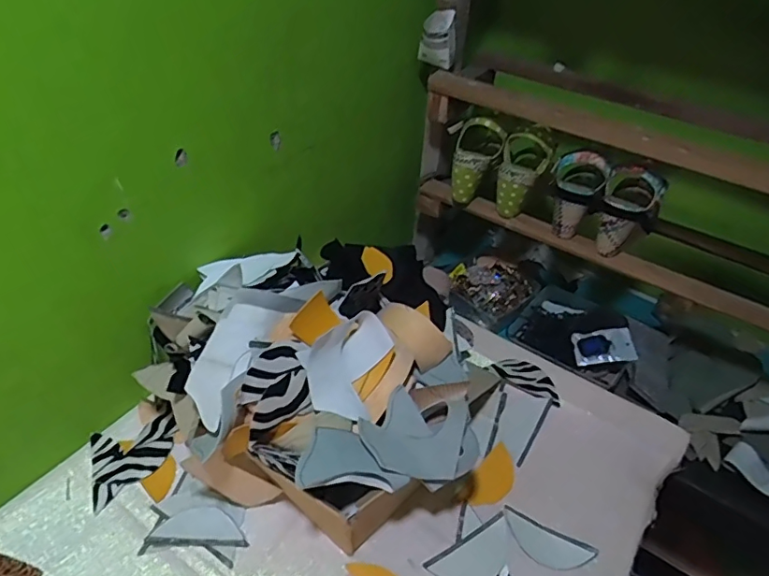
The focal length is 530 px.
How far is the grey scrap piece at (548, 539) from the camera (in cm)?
61.7
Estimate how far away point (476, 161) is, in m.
0.873
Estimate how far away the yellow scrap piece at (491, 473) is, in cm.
67.4
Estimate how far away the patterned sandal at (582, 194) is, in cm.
84.1
